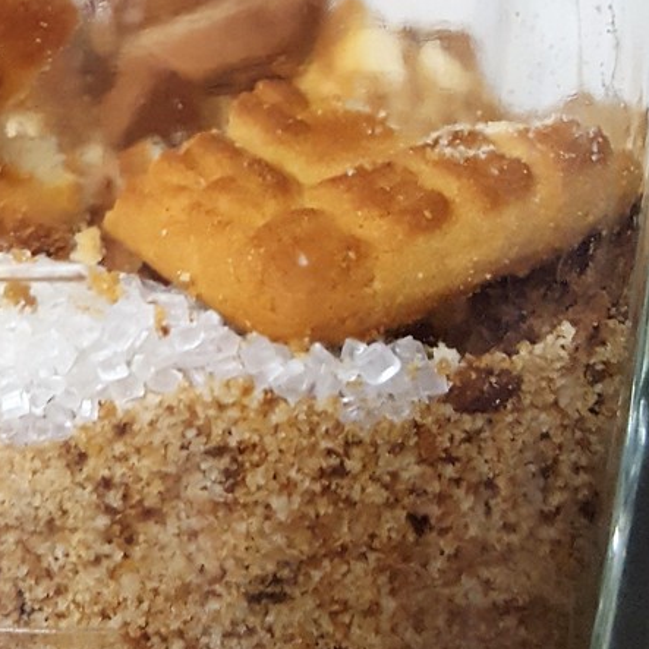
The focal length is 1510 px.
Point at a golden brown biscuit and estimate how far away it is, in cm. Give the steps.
Pixel: (369, 224)
Opposite edges: (110, 233), (638, 189)
Size in the image = √((638 − 110)² + (233 − 189)²) = 530 px
Real size ≈ 2.9 cm
Depth = focal length × real size ÷ size in the image = 1510 × 2.9 ÷ 530 = 8.3 cm
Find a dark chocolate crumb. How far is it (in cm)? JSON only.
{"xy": [482, 390], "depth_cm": 8.7}
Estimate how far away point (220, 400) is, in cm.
8.5
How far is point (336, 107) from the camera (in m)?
0.084
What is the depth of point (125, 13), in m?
0.084
